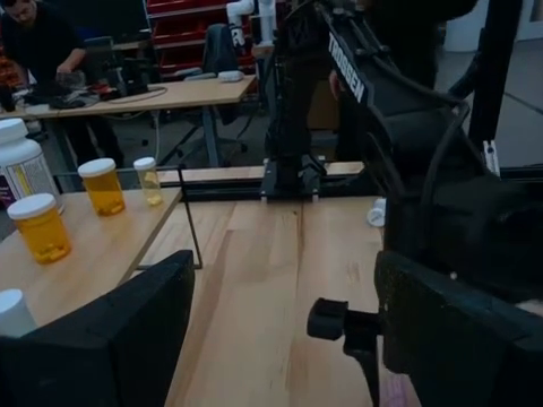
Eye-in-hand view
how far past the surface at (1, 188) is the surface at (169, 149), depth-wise 3074mm
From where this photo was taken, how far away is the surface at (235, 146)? 3419mm
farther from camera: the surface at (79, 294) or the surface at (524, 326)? The surface at (79, 294)
